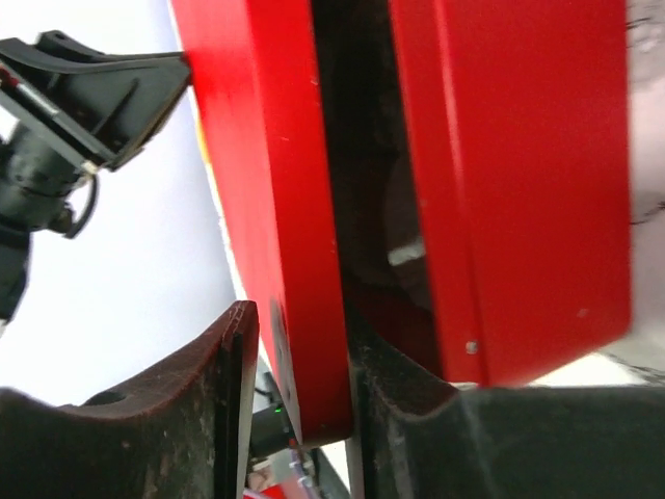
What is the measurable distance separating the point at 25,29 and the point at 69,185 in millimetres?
468

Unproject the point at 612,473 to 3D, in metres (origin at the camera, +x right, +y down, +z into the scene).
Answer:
(0.019, 0.015, 0.031)

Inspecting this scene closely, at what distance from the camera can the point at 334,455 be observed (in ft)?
1.696

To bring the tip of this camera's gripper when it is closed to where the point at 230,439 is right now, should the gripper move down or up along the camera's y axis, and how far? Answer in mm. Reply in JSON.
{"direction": "down", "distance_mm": 21}

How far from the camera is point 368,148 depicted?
0.216 metres

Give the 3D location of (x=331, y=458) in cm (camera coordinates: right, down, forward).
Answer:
(-0.1, 24.4, 52.3)

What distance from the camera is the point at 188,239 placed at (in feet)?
2.653

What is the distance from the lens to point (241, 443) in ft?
0.356

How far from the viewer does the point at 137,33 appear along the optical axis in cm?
69.5

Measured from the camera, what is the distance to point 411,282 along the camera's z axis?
0.641ft

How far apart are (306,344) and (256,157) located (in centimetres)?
4.2

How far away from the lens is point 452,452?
35 mm

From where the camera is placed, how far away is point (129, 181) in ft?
2.435

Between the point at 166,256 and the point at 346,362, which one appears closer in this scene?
the point at 346,362

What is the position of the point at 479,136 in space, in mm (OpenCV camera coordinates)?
(32, -25, 101)

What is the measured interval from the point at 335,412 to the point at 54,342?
0.821m

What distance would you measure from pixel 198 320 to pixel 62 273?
0.250 metres

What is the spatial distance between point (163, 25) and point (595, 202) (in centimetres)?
76.3

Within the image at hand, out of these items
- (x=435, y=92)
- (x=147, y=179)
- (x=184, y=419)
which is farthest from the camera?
(x=147, y=179)

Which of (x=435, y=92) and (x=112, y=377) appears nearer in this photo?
(x=435, y=92)

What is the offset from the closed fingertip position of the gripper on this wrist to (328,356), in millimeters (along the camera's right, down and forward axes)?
(11, 3, -50)

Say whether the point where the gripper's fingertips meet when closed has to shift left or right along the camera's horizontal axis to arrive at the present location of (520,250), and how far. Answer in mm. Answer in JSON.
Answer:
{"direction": "right", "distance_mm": 57}

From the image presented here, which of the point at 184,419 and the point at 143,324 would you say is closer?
the point at 184,419

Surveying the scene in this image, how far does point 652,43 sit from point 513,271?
64mm

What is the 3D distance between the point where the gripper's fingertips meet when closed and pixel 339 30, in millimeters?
139

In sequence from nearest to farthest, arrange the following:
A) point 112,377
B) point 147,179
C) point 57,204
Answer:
1. point 57,204
2. point 147,179
3. point 112,377

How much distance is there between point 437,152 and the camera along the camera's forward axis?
3.93 inches
